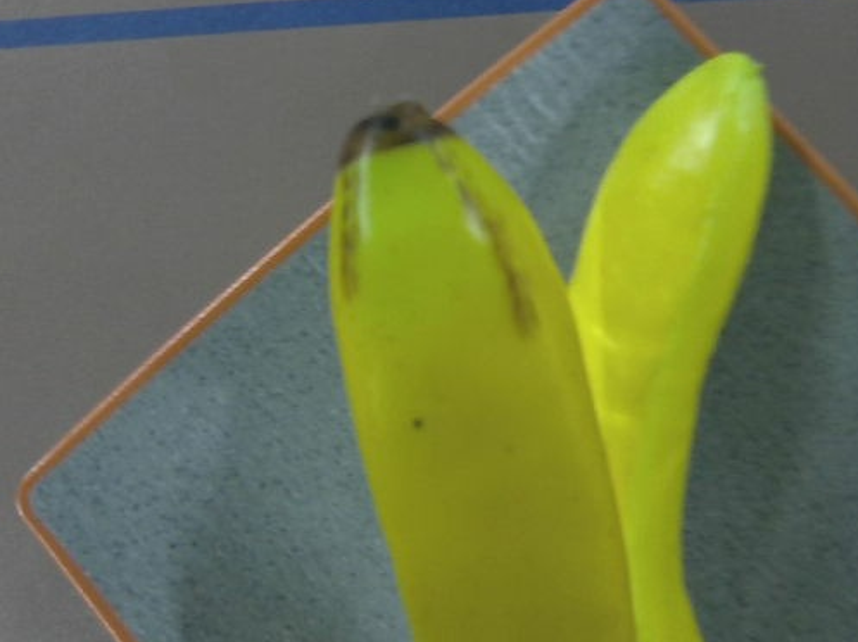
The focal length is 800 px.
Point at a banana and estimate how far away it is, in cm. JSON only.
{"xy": [460, 349], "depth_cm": 10.6}
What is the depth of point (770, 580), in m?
0.208
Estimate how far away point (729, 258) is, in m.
0.181
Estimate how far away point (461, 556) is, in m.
0.105
